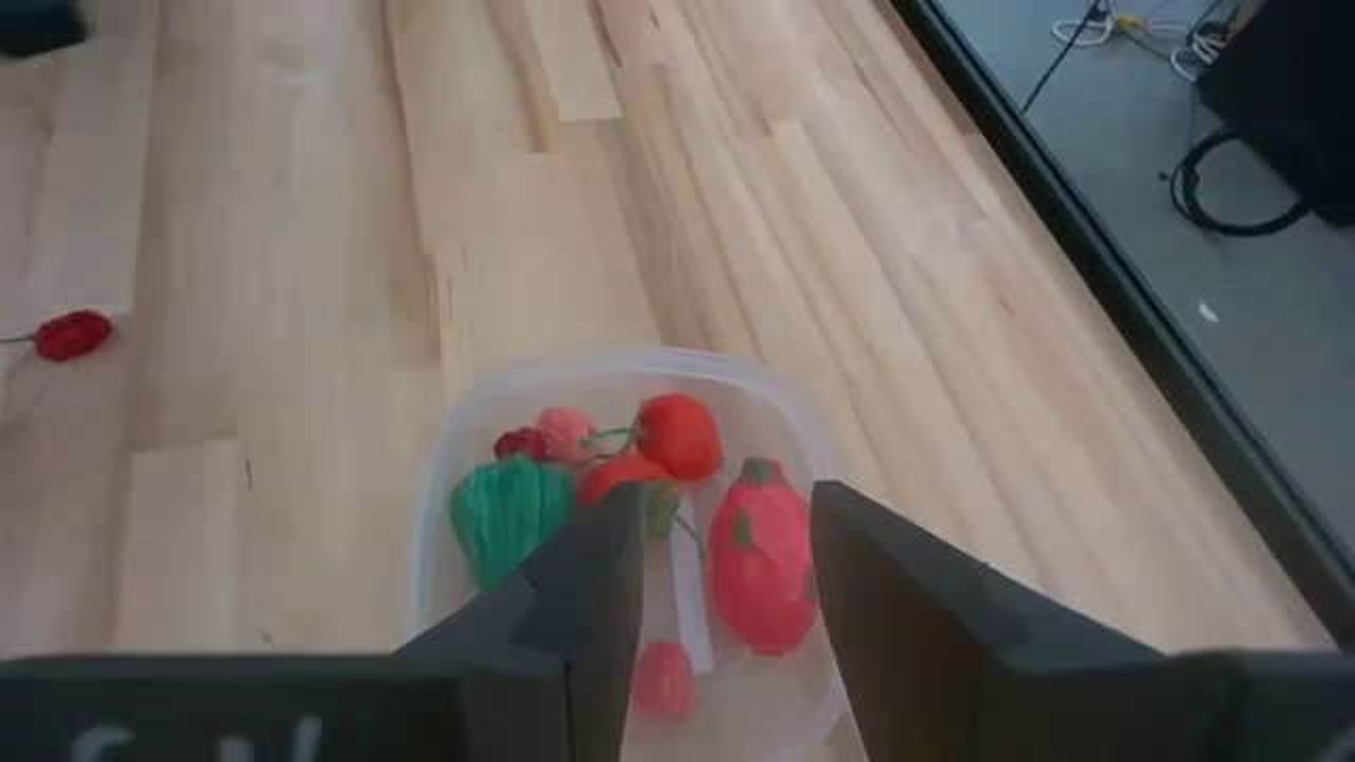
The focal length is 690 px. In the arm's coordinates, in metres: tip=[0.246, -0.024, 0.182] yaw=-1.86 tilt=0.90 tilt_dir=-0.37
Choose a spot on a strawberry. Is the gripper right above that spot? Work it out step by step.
Strawberry: at (665, 678)
Going straight down, the gripper lands at: (657, 670)
Offset right in the picture ≈ 0.004 m
Offset up in the picture ≈ -0.002 m
Picture right, in the arm's axes = (cos(yaw), sin(yaw)) = (cos(-1.86), sin(-1.86)) = (-0.285, -0.958)
Picture up, in the arm's axes = (-sin(yaw), cos(yaw)) = (0.958, -0.285)
Move = offset right × picture right + offset up × picture up = 0.004 × (-0.285, -0.958) + (-0.002) × (0.958, -0.285) = (-0.003, -0.003) m
Goal = tip + move = (0.246, -0.024) + (-0.003, -0.003) = (0.243, -0.027) m
Distance to move = √((-0.003)² + (-0.003)²) = 0.004 m
Lined up (within 0.02 m)? 0.004 < 0.02, so yes
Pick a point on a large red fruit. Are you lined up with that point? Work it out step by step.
Large red fruit: at (765, 600)
Going straight down, the gripper lands at: (657, 670)
Offset right in the picture ≈ 0.040 m
Offset up in the picture ≈ 0.023 m
Picture right, in the arm's axes = (cos(yaw), sin(yaw)) = (cos(-1.86), sin(-1.86)) = (-0.285, -0.958)
Picture up, in the arm's axes = (-sin(yaw), cos(yaw)) = (0.958, -0.285)
Move = offset right × picture right + offset up × picture up = 0.040 × (-0.285, -0.958) + 0.023 × (0.958, -0.285) = (0.011, -0.045) m
Goal = tip + move = (0.246, -0.024) + (0.011, -0.045) = (0.257, -0.069) m
Distance to move = √(0.011² + (-0.045)²) = 0.046 m
Lined up (within 0.02 m)? 0.046 ≥ 0.02, so no
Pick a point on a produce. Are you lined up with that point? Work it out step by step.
Produce: at (511, 500)
Going straight down, the gripper lands at: (657, 670)
Offset right in the picture ≈ -0.059 m
Offset up in the picture ≈ 0.058 m
Picture right, in the arm's axes = (cos(yaw), sin(yaw)) = (cos(-1.86), sin(-1.86)) = (-0.285, -0.958)
Picture up, in the arm's axes = (-sin(yaw), cos(yaw)) = (0.958, -0.285)
Move = offset right × picture right + offset up × picture up = -0.059 × (-0.285, -0.958) + 0.058 × (0.958, -0.285) = (0.072, 0.040) m
Goal = tip + move = (0.246, -0.024) + (0.072, 0.040) = (0.318, 0.016) m
Distance to move = √(0.072² + 0.040²) = 0.082 m
Lined up (within 0.02 m)? 0.082 ≥ 0.02, so no
